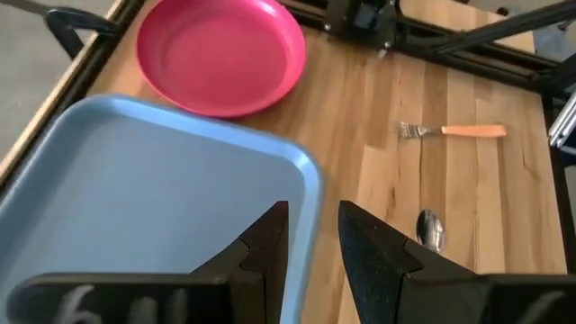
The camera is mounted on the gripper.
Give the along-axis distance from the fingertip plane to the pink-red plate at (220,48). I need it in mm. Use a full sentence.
Looking down the gripper's axis, the fingertips are behind the pink-red plate at (220,48) by 415 millimetres.
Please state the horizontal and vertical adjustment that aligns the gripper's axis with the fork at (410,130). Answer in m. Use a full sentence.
The sideways and vertical offset from the gripper's axis to the fork at (410,130) is 0.184 metres to the right and 0.054 metres down.
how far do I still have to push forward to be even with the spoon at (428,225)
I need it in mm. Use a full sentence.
Only counting the approach direction, the spoon at (428,225) is forward of the fingertip plane by 244 millimetres.
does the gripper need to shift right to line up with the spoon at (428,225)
yes
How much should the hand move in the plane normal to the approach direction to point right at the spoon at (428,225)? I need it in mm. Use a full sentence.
The sideways and vertical offset from the gripper's axis to the spoon at (428,225) is 176 millimetres to the right and 155 millimetres down.
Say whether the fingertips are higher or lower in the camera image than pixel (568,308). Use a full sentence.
In the camera image, the fingertips appear higher than pixel (568,308).
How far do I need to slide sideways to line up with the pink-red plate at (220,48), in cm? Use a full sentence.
Centering the tool tip on the pink-red plate at (220,48) calls for a sideways translation of 12.5 centimetres to the left.
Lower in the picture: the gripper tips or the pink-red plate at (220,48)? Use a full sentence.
The gripper tips are lower in the picture.
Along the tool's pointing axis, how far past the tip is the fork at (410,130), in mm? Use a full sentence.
The along-axis distance from the fingertips to the fork at (410,130) works out to 364 millimetres.
